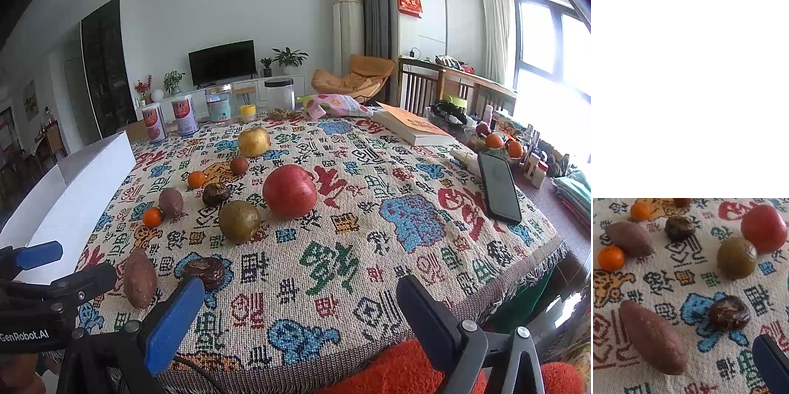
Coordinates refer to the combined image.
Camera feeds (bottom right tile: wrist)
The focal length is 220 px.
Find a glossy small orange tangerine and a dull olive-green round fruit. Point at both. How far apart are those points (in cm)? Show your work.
Glossy small orange tangerine: pixel (610, 258), depth ~ 25.9 cm
Dull olive-green round fruit: pixel (736, 258), depth ~ 23.5 cm
Gap across the image ~ 14.4 cm
Depth gap = 25.9 - 23.5 = 2.4 cm
Total distance = sqrt(gap across the image**2 + depth gap**2) = sqrt(14.4**2 + 2.4**2) = 14.6 cm
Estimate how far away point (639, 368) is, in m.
0.193
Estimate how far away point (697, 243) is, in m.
0.304
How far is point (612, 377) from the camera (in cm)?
18.7
